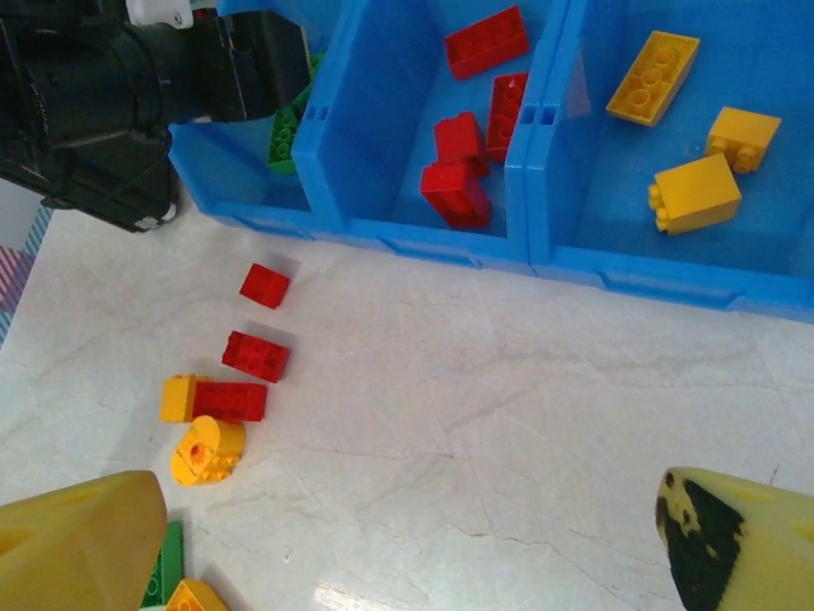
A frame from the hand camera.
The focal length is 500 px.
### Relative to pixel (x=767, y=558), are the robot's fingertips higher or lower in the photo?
The robot's fingertips are higher in the photo.

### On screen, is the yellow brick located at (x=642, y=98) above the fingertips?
Yes.

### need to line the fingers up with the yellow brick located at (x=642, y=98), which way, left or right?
Confirmed: right.

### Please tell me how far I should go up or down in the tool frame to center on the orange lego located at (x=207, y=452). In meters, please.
You'd move 0.218 meters down.

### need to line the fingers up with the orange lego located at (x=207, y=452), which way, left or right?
Confirmed: left.

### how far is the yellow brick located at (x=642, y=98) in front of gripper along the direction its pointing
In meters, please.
0.301 meters ahead.

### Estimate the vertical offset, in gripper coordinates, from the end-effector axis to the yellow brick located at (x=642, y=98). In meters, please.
You'd move 0.051 meters up.

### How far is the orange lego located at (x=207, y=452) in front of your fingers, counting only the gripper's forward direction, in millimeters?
Around 249 millimeters forward.

